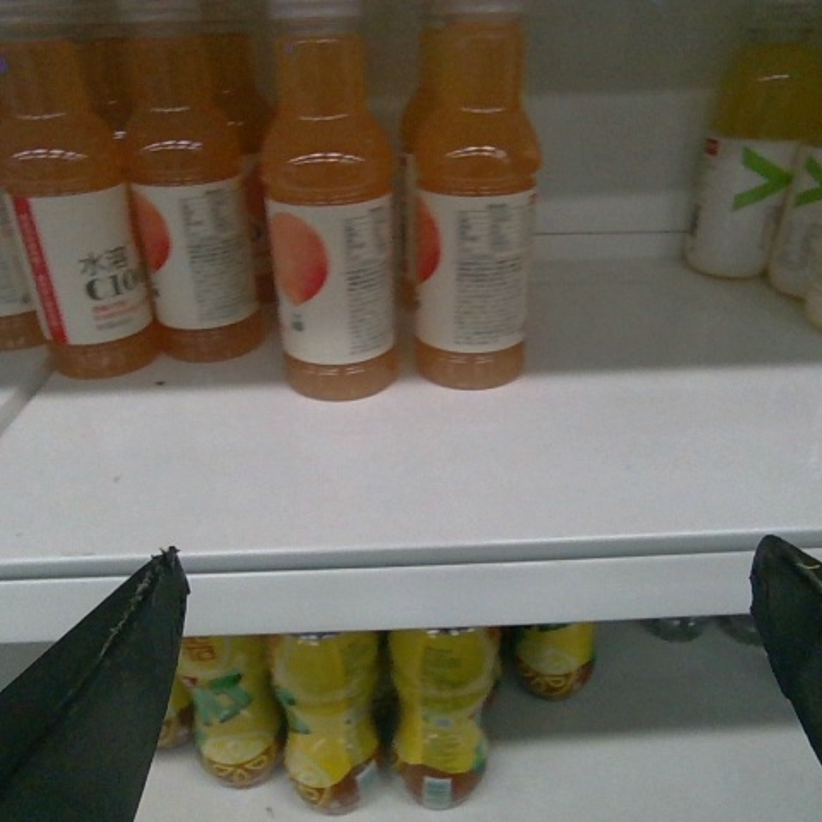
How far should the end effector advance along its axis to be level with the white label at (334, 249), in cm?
The white label at (334, 249): 25.1 centimeters.

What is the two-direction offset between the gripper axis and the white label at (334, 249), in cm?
You'd move 3.9 centimeters left and 2.3 centimeters down.

